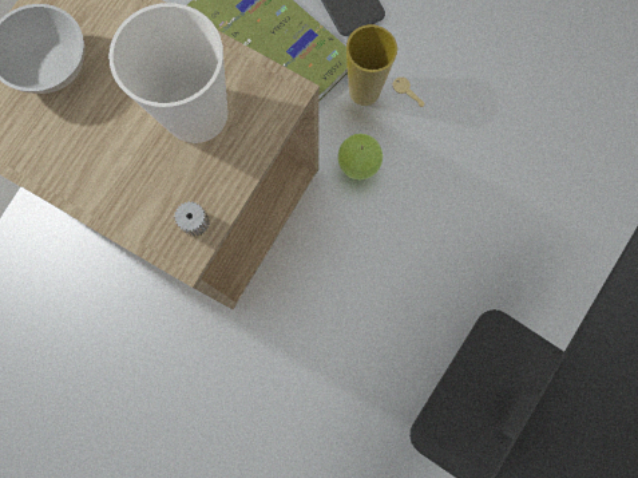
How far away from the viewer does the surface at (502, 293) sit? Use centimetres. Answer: Roughly 73.5 cm.
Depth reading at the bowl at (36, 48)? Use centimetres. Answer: Roughly 54.6 cm.
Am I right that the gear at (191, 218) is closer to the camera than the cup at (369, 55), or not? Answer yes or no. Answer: Yes.
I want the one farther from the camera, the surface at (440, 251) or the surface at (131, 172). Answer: The surface at (440, 251).
